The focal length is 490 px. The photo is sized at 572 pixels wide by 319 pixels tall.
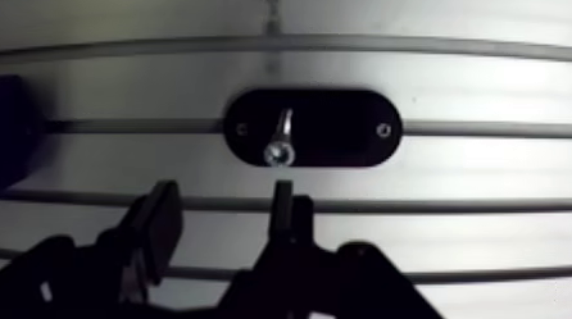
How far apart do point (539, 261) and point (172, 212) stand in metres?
0.253

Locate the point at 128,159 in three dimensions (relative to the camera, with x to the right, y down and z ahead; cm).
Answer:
(-10.3, 0.0, 31.0)

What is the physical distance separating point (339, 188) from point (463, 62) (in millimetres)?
108

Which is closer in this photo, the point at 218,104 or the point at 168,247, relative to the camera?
the point at 168,247

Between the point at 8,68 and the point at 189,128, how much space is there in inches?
5.68

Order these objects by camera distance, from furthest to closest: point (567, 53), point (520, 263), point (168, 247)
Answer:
point (520, 263), point (567, 53), point (168, 247)

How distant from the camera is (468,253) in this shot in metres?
0.302

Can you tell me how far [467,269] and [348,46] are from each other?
0.539 feet

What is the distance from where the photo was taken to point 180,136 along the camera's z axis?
303 millimetres

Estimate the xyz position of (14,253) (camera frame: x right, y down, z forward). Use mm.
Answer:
(-213, 73, 338)

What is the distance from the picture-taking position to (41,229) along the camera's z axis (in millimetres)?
328

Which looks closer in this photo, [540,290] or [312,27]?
[312,27]

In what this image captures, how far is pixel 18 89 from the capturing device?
0.988 ft

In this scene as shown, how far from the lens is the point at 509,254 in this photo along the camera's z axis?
0.300 meters

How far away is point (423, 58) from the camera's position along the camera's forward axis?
278 mm

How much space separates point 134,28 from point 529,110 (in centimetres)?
25.2

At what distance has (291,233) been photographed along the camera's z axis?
5.50 inches

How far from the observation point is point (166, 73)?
0.295 metres

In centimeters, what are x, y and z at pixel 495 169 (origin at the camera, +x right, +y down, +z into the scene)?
(13.1, 0.7, 28.9)

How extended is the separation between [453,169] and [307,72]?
4.23 inches

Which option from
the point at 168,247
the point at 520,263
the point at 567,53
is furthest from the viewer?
the point at 520,263

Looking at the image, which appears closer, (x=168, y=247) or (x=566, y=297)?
(x=168, y=247)

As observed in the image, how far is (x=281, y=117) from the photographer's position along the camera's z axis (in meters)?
0.277
